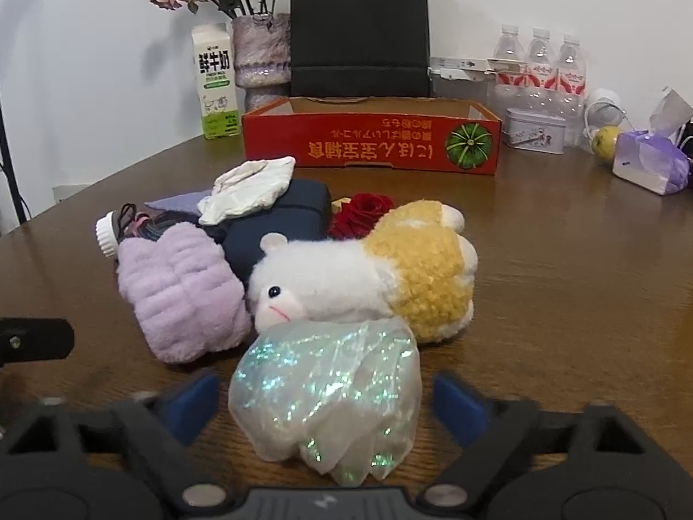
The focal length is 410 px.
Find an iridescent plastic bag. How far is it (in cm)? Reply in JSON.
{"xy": [330, 394], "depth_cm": 11.8}
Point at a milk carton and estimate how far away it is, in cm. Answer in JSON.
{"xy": [213, 57], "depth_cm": 67.6}
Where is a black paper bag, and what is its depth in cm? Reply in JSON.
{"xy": [360, 25], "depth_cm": 61.8}
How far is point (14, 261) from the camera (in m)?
0.33
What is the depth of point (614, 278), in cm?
26.1
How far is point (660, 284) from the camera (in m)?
0.25
